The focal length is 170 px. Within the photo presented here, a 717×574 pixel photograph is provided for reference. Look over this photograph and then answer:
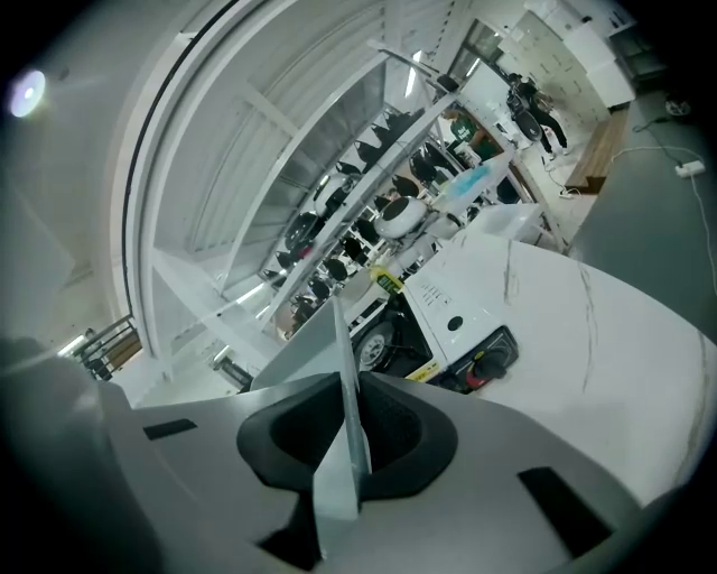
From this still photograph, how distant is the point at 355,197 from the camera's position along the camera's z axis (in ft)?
2.529

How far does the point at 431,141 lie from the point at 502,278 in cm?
144.1

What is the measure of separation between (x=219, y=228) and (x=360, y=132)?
214.1 cm

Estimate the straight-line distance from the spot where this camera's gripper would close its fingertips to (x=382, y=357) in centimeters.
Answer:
19.6

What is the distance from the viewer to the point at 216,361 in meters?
3.686

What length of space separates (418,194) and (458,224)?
2.245 feet

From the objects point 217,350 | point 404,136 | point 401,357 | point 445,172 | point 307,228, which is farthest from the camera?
point 217,350

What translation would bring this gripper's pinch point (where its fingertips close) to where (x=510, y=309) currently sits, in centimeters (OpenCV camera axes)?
(24.8, -1.7, 10.8)

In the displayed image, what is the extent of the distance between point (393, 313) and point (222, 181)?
2.282 meters

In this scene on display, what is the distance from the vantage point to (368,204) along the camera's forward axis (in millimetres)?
1288

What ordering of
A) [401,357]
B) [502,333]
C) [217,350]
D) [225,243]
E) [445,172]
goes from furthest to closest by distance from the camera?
[217,350] → [225,243] → [445,172] → [401,357] → [502,333]

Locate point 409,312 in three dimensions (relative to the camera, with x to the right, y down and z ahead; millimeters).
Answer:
(99, 48, 315)

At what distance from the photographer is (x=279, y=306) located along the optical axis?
1062 mm

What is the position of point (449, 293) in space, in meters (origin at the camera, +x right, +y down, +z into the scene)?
(0.145, 0.010, 0.249)

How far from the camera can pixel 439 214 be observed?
83.2 cm

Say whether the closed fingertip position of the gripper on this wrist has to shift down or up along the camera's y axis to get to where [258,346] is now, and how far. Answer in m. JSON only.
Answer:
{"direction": "down", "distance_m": 0.392}

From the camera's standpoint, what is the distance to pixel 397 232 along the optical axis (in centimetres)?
87.6

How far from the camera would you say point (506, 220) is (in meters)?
0.898

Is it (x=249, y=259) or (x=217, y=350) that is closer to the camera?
(x=249, y=259)

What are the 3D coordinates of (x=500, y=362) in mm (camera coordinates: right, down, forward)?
(169, 90, 157)

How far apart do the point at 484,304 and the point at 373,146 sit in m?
1.467

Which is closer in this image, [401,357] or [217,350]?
[401,357]

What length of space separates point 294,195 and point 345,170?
459mm

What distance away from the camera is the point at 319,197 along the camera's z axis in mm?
867

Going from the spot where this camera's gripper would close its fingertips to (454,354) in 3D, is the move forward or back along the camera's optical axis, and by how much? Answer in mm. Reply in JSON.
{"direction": "forward", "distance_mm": 65}

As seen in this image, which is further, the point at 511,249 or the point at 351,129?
the point at 351,129

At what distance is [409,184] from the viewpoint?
1205mm
